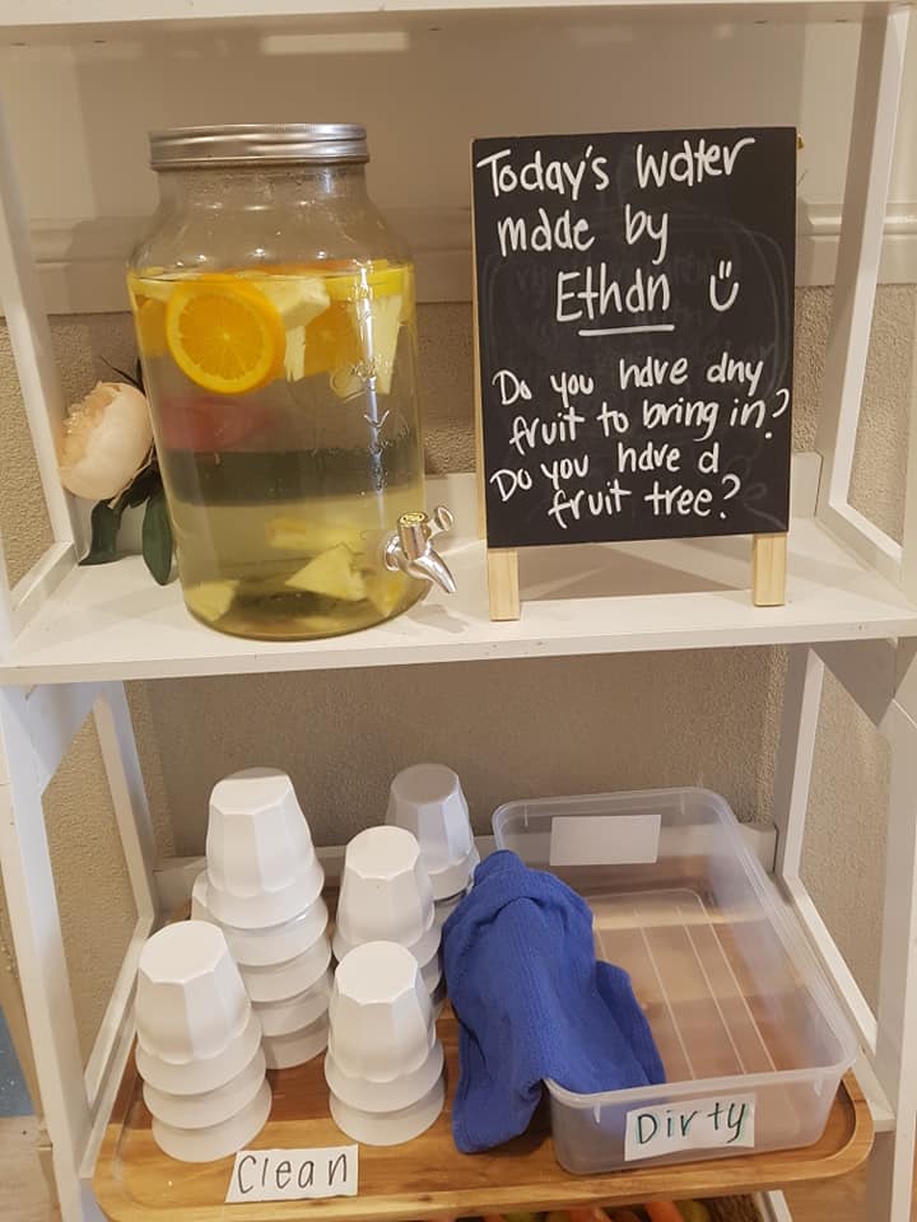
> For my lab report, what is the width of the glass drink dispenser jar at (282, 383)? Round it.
14 cm.
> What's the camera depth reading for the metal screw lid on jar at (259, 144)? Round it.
82 cm.
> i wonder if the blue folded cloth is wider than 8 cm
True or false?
True.
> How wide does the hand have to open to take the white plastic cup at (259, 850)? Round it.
6 cm.
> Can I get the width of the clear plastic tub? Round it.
19 cm.
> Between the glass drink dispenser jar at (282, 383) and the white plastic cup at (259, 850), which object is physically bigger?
The glass drink dispenser jar.
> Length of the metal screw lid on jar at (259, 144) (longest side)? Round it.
11 cm.
